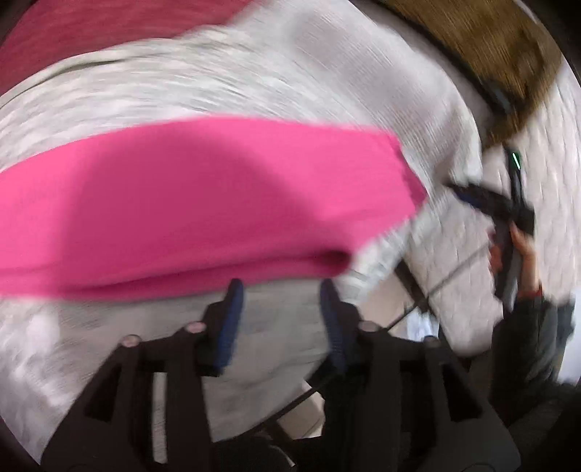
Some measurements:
When you look at this picture and think about how far things are from the camera, which would you say is nearer, the spot at pixel (271, 73) or the spot at pixel (464, 320)?
The spot at pixel (271, 73)
When you look at this picture and think about how far things are from the camera, which would you say is nearer, the spot at pixel (317, 78) or the spot at pixel (434, 106)?
The spot at pixel (434, 106)
When you look at this picture and think about how far things are from the camera, which would you say is nearer, the spot at pixel (376, 258) or the spot at pixel (370, 72)?
The spot at pixel (376, 258)
